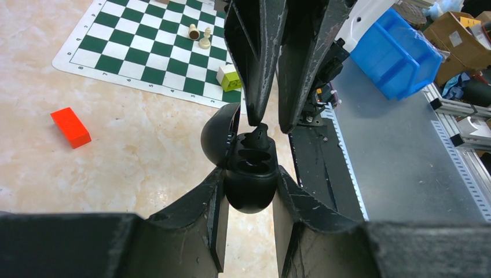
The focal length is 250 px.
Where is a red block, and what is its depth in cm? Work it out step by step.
Pixel: (71, 127)
Edge pixels: (59, 110), (83, 144)
Span in the image = sqrt((83 - 59)^2 + (144 - 110)^2) = 42 px
Actual span: about 5.6 cm
Depth = focal length * actual span / span in the image = 250 * 5.6 / 42 = 33.3 cm
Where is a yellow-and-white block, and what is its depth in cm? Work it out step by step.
Pixel: (230, 77)
Edge pixels: (222, 65), (232, 89)
Span in the image = sqrt((232 - 222)^2 + (89 - 65)^2) = 26 px
Actual span: about 5.0 cm
Depth = focal length * actual span / span in the image = 250 * 5.0 / 26 = 48.1 cm
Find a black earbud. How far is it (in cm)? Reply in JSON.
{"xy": [258, 133], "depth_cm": 13.4}
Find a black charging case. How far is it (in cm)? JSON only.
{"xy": [251, 189], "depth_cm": 10.5}
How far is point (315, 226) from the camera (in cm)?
6.3
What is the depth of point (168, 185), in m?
0.36
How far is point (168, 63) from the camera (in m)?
0.48
